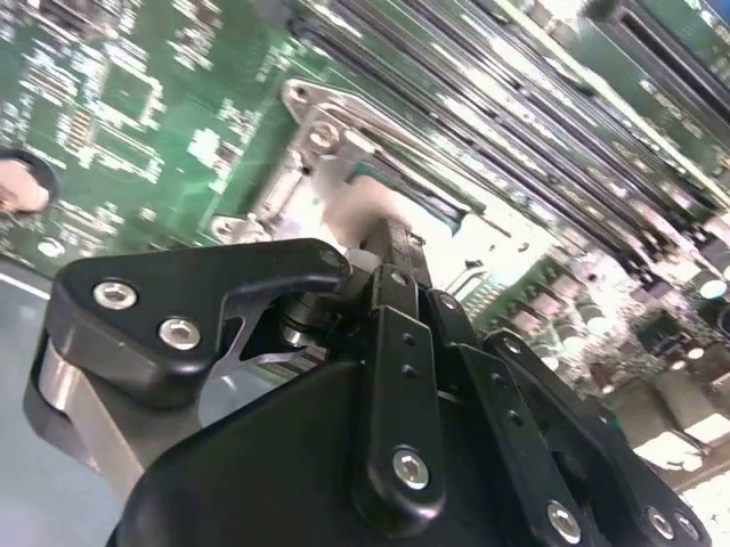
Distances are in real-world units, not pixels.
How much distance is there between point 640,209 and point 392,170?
8.6cm

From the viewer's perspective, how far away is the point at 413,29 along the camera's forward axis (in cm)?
12.6

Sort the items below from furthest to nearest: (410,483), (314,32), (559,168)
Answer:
1. (559,168)
2. (314,32)
3. (410,483)

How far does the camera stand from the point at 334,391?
0.080m

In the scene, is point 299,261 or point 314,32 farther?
point 314,32

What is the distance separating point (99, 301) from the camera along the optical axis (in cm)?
6.8

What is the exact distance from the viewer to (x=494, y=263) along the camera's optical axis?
0.169 m

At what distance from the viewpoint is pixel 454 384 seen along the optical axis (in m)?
0.096

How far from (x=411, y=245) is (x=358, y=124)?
0.147 ft

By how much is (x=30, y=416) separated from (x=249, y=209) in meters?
0.098

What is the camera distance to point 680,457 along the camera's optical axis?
0.188m

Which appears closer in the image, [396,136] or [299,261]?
[299,261]

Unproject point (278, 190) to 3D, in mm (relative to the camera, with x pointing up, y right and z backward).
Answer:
(27, -29, -152)

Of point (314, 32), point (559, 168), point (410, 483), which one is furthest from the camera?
point (559, 168)

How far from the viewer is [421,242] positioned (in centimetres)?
16.6

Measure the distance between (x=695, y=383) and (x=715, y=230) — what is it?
7.9 centimetres

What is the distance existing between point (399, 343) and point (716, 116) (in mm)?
121

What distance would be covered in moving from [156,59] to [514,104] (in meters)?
0.109

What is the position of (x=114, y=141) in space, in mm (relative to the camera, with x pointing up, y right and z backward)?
(43, -84, -150)

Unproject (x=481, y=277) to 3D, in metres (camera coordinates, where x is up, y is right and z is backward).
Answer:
(-0.002, 0.045, -0.171)

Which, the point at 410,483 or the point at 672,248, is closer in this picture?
the point at 410,483

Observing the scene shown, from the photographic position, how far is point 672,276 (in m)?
0.151

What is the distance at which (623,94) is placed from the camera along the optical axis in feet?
0.446
